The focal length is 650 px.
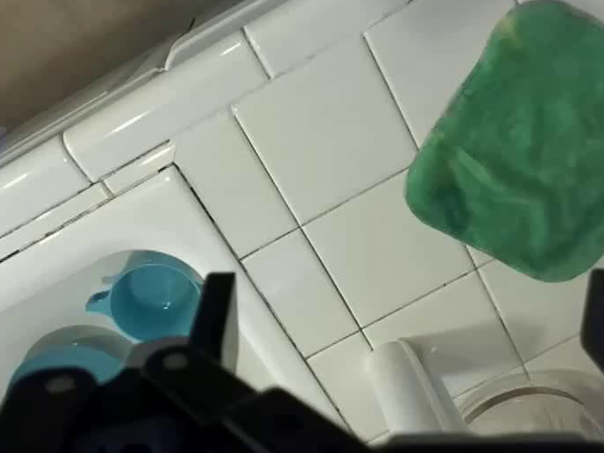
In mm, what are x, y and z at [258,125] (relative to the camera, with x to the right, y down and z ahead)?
(-33, -77, 489)

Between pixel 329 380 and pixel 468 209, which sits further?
pixel 329 380

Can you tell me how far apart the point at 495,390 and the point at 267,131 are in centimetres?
32.0

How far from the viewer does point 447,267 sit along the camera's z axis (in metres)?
0.549

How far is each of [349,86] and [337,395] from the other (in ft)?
0.908

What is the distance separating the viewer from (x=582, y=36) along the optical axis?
1.580ft

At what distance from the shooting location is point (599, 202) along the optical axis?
1.748ft

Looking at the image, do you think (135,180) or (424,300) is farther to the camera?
(424,300)

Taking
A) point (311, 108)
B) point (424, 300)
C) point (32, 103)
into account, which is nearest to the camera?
point (311, 108)

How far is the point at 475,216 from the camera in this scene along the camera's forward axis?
533mm

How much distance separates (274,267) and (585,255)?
263 millimetres

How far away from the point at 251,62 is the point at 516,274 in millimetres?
286

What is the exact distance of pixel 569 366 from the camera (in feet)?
1.964

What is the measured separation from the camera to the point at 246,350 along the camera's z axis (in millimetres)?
605

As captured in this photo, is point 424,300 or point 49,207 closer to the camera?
point 49,207

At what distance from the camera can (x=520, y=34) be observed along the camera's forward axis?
0.480 meters

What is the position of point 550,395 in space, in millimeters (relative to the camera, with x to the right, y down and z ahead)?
(223, 151, 588)

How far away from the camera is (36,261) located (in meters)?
0.514

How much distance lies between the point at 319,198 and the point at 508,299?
19.2cm

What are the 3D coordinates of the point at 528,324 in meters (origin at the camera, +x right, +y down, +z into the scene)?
(0.200, 0.086, 0.577)

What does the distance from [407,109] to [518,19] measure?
0.103m

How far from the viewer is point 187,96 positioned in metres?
0.477

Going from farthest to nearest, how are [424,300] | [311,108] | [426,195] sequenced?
1. [424,300]
2. [426,195]
3. [311,108]
